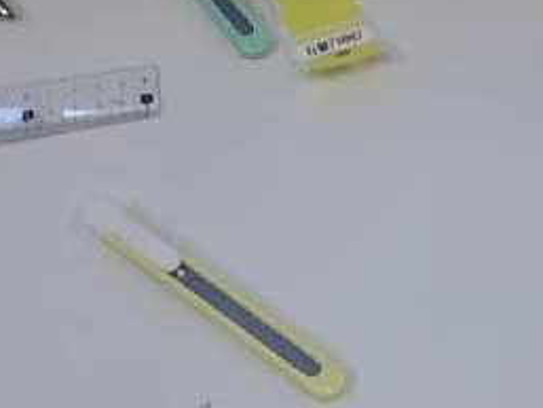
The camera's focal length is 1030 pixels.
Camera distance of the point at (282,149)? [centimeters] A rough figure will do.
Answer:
44
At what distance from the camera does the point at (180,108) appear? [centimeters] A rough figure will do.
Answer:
46
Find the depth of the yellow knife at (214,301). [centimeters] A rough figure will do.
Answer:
39
